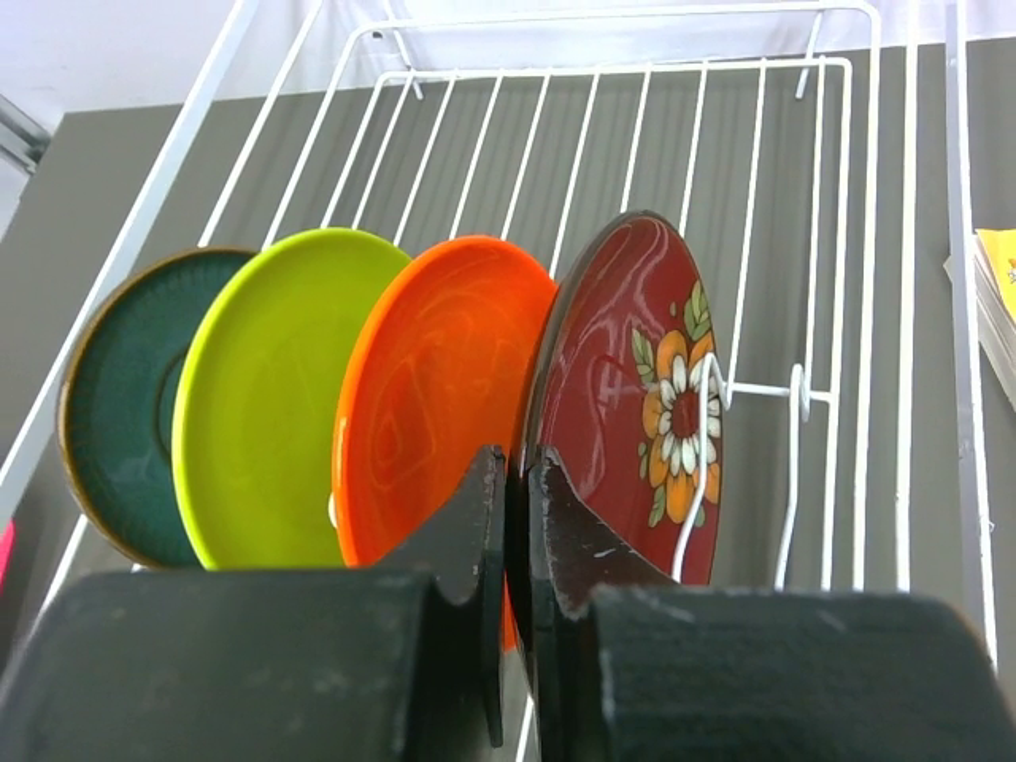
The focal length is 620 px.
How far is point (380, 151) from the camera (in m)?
0.397
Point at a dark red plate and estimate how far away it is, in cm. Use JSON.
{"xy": [626, 342], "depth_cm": 18.8}
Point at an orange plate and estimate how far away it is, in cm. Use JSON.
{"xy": [435, 384], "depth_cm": 20.2}
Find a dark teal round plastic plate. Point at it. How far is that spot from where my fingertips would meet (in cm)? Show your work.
Where the fingertips would meet: pixel (520, 462), depth: about 14.9 cm
Dark teal round plastic plate: pixel (118, 392), depth: about 22.1 cm
Ahead = object depth - fingertip depth = 22.1 - 14.9 = 7.2 cm
Right of the fingertips: about -14.4 cm
Down from the fingertips: about -1.5 cm
Total distance = sqrt(ahead^2 + right^2 + down^2) = sqrt(7.2^2 + (-14.4)^2 + (-1.5)^2) = 16.2 cm
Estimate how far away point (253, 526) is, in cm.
19.6
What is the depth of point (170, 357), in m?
0.238
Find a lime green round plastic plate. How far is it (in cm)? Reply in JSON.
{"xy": [265, 361], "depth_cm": 20.1}
